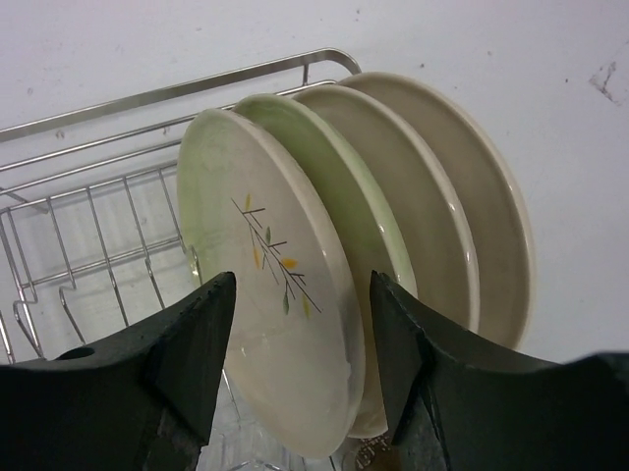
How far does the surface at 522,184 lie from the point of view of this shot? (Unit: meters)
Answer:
0.386
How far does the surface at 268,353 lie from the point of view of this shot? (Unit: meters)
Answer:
0.231
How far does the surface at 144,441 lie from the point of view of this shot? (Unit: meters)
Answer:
0.076
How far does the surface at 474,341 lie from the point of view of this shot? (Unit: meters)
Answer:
0.081
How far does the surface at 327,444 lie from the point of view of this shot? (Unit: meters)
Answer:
0.194
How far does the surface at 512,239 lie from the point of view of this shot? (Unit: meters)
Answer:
0.162
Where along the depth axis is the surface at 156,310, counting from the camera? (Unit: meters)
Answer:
0.329
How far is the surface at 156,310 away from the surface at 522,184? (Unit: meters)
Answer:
0.370
